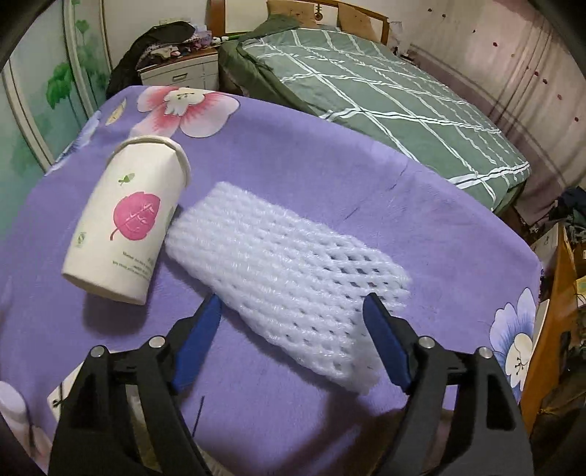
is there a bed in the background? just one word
yes

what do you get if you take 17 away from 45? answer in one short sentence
taking 17 away from 45 leaves 28.

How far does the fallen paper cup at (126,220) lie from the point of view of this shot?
8.5 cm, roughly.

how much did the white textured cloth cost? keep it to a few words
can't tell from the photo

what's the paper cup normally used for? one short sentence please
it's normally used for holding drinks.

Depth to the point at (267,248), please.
I'd say 12.3 cm.

